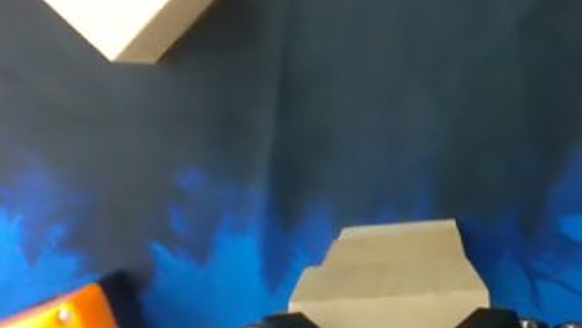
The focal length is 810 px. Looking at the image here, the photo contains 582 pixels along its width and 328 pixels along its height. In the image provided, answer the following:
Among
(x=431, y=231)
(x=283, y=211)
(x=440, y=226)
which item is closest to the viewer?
(x=431, y=231)

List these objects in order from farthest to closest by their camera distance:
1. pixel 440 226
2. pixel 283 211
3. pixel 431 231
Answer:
pixel 283 211 → pixel 440 226 → pixel 431 231

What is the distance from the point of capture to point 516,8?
41.4 centimetres

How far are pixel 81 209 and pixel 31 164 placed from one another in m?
0.036

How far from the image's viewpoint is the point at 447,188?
431mm

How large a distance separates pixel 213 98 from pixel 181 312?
11.8cm

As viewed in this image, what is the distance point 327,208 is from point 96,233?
12.6 cm

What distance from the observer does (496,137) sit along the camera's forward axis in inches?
16.68

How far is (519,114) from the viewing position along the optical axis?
0.420 m

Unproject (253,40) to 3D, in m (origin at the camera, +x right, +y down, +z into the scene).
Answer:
(-0.020, -0.066, 0.440)

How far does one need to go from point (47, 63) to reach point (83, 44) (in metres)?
0.022

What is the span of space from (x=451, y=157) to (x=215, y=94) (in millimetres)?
131

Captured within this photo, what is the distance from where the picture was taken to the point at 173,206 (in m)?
0.457

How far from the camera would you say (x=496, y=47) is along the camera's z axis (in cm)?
41.8

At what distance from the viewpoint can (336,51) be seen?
43.3 cm

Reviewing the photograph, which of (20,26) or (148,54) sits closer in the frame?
(148,54)

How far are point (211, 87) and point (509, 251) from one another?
182 mm

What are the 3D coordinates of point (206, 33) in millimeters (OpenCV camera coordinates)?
(-45, -70, 444)

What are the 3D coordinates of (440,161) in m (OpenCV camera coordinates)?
(0.079, -0.001, 0.430)

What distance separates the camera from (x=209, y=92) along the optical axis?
0.447 metres

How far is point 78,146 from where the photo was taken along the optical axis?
0.462 metres

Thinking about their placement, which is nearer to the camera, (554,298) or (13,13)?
(554,298)

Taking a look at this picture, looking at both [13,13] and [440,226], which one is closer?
[440,226]
